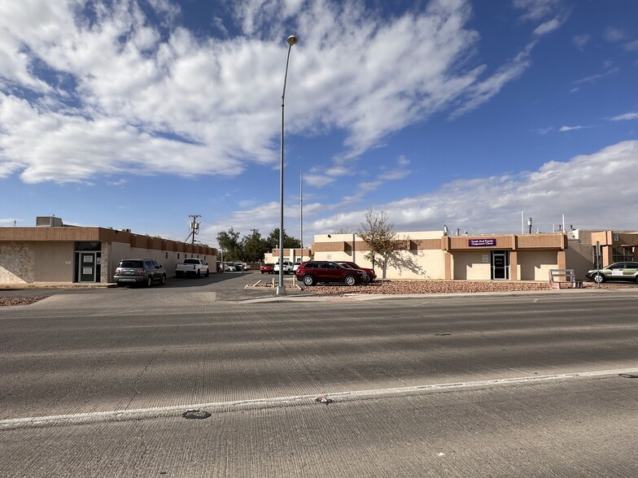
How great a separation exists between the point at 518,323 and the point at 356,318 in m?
4.70

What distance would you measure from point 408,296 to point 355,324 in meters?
10.6

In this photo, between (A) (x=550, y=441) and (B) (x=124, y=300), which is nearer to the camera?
(A) (x=550, y=441)

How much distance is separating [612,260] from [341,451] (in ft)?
144

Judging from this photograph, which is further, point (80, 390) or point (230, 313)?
point (230, 313)

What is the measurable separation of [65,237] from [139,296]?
408 inches

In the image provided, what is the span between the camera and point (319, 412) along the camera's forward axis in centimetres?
464

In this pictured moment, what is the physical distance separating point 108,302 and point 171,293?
181 inches

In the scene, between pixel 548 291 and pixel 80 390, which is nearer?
pixel 80 390

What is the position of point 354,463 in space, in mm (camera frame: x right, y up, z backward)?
(299, -1898, -3469)

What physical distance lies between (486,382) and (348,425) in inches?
99.2

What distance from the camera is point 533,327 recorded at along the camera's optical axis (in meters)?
10.9

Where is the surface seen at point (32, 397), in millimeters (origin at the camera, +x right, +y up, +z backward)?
(-3679, -2030, -5273)

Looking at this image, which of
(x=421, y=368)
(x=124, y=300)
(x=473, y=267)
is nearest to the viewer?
(x=421, y=368)

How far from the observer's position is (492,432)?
13.4ft

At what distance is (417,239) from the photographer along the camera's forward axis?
3909 centimetres

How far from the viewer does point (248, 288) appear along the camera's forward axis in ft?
86.9

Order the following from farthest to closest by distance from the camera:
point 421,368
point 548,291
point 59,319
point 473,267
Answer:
point 473,267
point 548,291
point 59,319
point 421,368

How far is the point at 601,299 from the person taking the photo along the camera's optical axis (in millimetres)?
19922

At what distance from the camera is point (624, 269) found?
30.4m

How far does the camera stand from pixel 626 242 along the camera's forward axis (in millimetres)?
37500

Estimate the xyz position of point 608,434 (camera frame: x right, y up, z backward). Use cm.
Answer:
(284, -192, -403)

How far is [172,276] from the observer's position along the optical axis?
42.0 m
